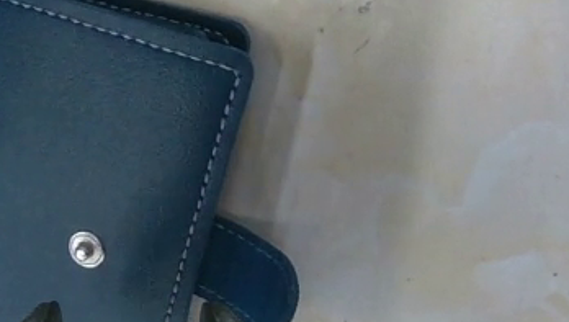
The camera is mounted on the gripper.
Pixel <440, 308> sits 0.16 m from the camera.
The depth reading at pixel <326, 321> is 0.16 m.
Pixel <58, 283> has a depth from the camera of 0.16 m.
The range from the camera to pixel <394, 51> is 0.15 m.
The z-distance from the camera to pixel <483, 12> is 0.14 m.
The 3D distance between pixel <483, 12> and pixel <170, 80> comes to 0.06 m.
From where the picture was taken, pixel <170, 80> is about 0.14 m away.
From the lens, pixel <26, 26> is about 0.15 m away.
